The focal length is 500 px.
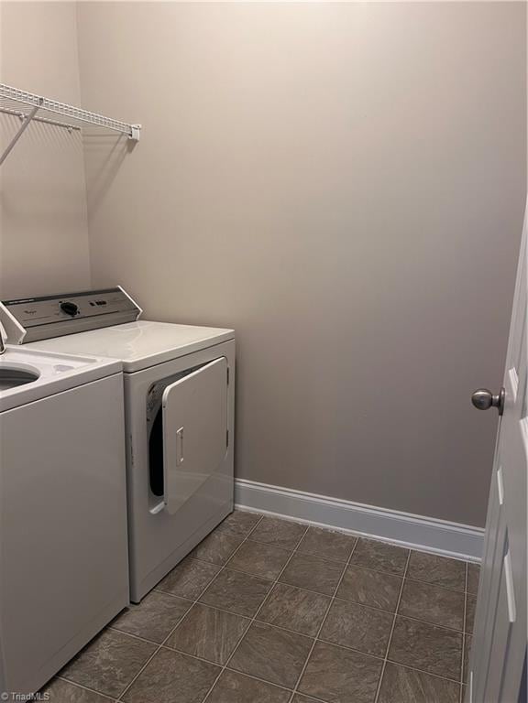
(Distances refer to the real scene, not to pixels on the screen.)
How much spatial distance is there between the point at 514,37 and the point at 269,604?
2.15 meters

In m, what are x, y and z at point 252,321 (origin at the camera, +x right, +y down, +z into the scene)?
(-0.05, -0.14, 2.29)

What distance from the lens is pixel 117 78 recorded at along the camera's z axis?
91.0 inches

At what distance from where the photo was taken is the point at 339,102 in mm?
1970

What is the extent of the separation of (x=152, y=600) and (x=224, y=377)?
89 cm

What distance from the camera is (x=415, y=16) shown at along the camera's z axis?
1807mm

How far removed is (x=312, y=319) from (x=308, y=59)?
103 cm

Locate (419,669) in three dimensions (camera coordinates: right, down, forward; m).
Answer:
(0.48, 0.98, 1.55)

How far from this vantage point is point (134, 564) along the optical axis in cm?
176

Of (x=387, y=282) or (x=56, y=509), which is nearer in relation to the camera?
(x=56, y=509)

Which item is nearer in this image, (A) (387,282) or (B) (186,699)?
(B) (186,699)

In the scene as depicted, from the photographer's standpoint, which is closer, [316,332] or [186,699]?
[186,699]

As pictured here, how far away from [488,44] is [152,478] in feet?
6.31

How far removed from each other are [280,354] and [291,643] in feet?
3.69

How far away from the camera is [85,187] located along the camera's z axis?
98.0 inches

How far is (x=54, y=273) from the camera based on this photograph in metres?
2.36

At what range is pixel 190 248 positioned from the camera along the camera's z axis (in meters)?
2.33

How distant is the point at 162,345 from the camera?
1871 millimetres

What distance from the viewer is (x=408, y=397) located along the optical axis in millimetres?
2076

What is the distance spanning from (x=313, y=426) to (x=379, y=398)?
0.33m

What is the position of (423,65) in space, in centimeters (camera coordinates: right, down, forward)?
(58, -104, 183)
